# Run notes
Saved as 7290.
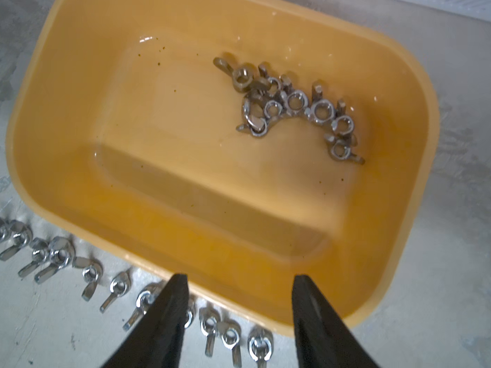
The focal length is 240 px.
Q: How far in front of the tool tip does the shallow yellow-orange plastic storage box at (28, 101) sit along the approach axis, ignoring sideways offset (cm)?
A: I'd say 9.0 centimetres.
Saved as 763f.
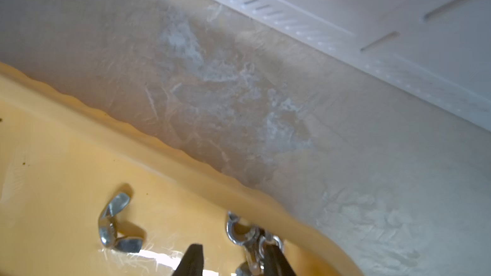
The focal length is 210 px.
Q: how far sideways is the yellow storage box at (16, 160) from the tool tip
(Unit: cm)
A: 12.6 centimetres to the left, more or less.
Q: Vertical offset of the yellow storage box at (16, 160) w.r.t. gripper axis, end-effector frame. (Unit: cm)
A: About 2.2 centimetres up.
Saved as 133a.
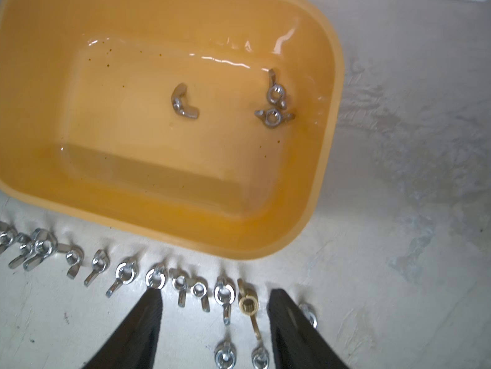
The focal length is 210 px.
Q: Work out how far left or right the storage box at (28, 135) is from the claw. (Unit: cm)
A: My estimate is 16.4 centimetres to the left.
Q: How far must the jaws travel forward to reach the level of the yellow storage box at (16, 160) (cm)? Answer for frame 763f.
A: Estimated 4.0 centimetres.
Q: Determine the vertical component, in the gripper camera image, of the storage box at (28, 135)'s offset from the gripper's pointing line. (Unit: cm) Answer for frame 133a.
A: A correction of 4.2 centimetres up.
